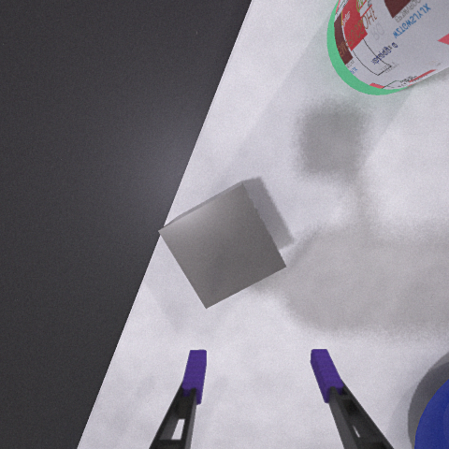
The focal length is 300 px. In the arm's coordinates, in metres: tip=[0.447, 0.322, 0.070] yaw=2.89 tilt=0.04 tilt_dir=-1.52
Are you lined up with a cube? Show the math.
Cube: at (223, 245)
Where the gripper would land: (251, 281)
Gap right in the picture ≈ -0.017 m
Gap up in the picture ≈ 0.038 m
Picture right, in the arm's axes = (cos(yaw), sin(yaw)) = (cos(2.89), sin(2.89)) = (-0.969, 0.249)
Picture up, in the arm's axes = (-sin(yaw), cos(yaw)) = (-0.249, -0.969)
Move = gap right × picture right + gap up × picture up = -0.017 × (-0.969, 0.249) + 0.038 × (-0.249, -0.969) = (0.007, -0.041) m
Goal = tip + move = (0.447, 0.322) + (0.007, -0.041) = (0.454, 0.281) m
Length of the move = √(0.007² + (-0.041)²) = 0.042 m
Lined up (within 0.02 m)? 0.042 ≥ 0.02, so no
